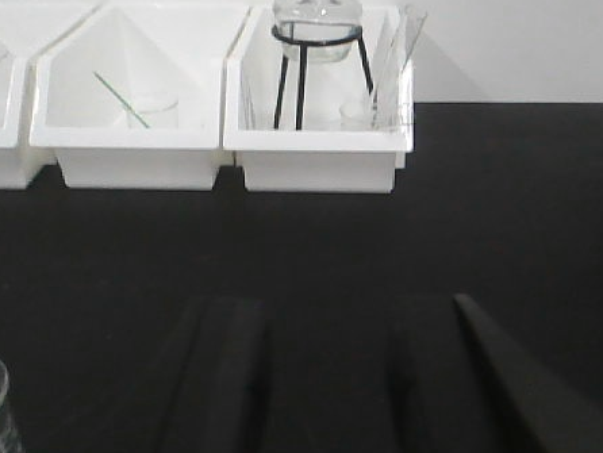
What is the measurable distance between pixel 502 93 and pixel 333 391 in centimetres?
51.5

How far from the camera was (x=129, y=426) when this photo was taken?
0.084 m

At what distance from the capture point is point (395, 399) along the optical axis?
10.2 centimetres

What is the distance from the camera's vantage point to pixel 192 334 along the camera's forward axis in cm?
10.3

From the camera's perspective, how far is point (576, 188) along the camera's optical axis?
61.2 centimetres

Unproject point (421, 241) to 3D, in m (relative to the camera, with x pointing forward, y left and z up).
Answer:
(0.539, -0.097, -0.012)

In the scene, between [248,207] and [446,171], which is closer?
[248,207]

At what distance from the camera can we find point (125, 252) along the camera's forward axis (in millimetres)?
532

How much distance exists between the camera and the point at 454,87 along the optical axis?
2.590 feet

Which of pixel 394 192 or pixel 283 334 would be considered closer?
pixel 283 334

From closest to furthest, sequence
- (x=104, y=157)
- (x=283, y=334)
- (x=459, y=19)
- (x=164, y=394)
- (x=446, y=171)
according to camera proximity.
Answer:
(x=164, y=394)
(x=283, y=334)
(x=104, y=157)
(x=446, y=171)
(x=459, y=19)

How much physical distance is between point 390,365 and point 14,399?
35.8 centimetres

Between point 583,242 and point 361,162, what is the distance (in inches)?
7.66

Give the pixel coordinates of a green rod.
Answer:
(115, 92)

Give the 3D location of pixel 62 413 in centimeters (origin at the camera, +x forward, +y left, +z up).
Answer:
(40.0, 13.6, -10.5)

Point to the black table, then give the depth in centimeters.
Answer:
(545, 203), 59.0 centimeters

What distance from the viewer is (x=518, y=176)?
24.89 inches

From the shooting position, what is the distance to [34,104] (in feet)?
1.900

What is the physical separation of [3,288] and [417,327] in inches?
17.98
